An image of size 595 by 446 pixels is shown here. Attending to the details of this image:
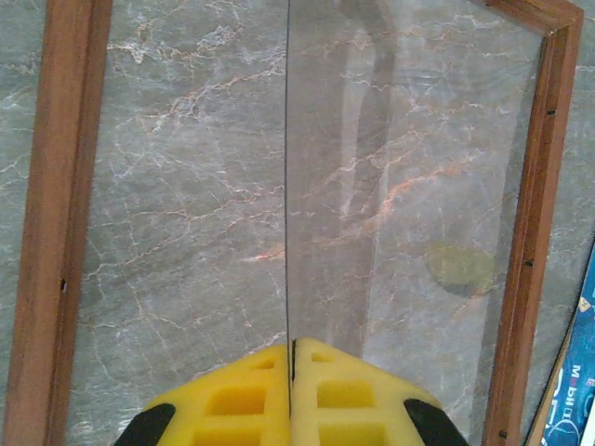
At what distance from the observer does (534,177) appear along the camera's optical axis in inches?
11.16

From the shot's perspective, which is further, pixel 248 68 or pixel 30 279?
pixel 248 68

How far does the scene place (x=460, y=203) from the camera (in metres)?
0.26

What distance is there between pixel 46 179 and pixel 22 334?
0.07 m

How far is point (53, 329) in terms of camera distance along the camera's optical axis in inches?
6.23

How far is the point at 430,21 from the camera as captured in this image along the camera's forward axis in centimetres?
23.7

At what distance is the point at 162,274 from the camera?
0.18 m

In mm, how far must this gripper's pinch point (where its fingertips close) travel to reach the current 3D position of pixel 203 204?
115

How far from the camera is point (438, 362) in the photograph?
0.27 meters

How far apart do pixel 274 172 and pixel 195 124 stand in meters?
0.05

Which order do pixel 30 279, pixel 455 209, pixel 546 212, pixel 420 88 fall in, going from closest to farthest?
pixel 30 279, pixel 420 88, pixel 455 209, pixel 546 212

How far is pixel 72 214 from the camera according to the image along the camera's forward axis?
0.541 feet

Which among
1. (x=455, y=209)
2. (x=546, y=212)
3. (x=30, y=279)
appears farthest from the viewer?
(x=546, y=212)

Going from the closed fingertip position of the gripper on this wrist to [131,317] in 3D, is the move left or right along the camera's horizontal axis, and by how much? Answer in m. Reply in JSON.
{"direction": "left", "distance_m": 0.081}

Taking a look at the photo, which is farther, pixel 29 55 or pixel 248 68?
pixel 248 68

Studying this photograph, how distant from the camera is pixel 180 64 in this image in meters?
0.18

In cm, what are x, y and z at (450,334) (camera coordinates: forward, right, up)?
(26.9, 11.6, -8.2)

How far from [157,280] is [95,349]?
1.69 inches

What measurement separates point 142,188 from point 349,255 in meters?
0.12

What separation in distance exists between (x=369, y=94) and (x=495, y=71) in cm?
11.3

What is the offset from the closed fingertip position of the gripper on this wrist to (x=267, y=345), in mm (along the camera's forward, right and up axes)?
(116, -16, -35)

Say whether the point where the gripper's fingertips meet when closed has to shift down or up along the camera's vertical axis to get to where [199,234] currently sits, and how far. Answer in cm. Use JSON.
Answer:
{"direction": "up", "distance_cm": 2.9}

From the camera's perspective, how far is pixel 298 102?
205 millimetres

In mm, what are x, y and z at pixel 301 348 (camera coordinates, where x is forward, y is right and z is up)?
(83, 2, -29)

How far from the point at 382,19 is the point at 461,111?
0.08 metres

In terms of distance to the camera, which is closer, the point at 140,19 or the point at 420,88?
the point at 140,19

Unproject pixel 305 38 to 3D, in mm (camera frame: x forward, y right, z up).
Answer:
(203, 7, 103)
